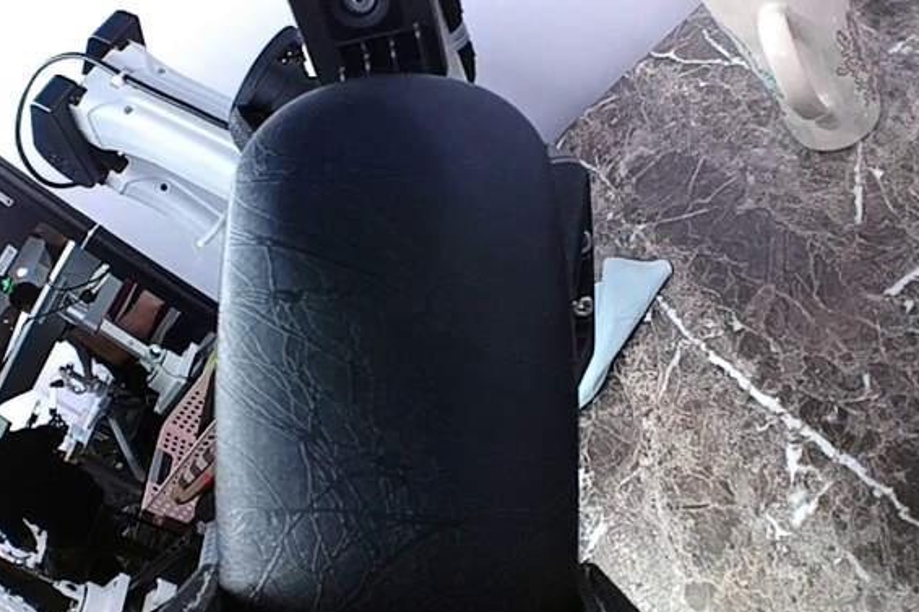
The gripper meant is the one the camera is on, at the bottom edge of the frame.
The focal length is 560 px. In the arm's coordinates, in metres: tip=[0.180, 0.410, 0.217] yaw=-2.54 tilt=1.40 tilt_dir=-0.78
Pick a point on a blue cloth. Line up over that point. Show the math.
Blue cloth: pixel (630, 286)
Spot straight below the gripper: (399, 595)
Offset right in the image ≈ 0.023 m
Offset up in the image ≈ 0.255 m
Image right, in the arm's axes = (cos(yaw), sin(yaw)) = (cos(-2.54), sin(-2.54)) = (-0.824, -0.566)
Image up, in the arm's axes = (-sin(yaw), cos(yaw)) = (0.566, -0.824)
Move = offset right * image right + offset up * image up = 0.023 * (-0.824, -0.566) + 0.255 * (0.566, -0.824) = (0.125, -0.223) m
New position = tip + move = (0.180, 0.410) + (0.125, -0.223) = (0.305, 0.187) m
Length of the move = sqrt(0.125^2 + (-0.223)^2) = 0.256 m
Already lined up (within 0.02 m)? 0.256 >= 0.02, so no
